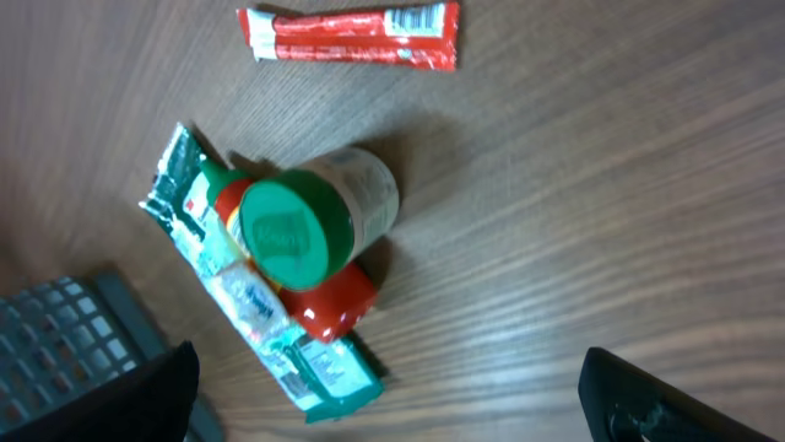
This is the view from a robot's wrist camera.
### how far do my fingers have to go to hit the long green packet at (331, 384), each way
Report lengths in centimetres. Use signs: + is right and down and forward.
-5.4, 22.1, 19.9

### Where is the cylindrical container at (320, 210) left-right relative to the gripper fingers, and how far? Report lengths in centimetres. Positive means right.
-3.5

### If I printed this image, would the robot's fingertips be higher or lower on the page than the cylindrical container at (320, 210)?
lower

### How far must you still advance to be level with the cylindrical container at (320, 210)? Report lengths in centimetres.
11.6

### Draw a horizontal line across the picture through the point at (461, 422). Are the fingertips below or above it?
above

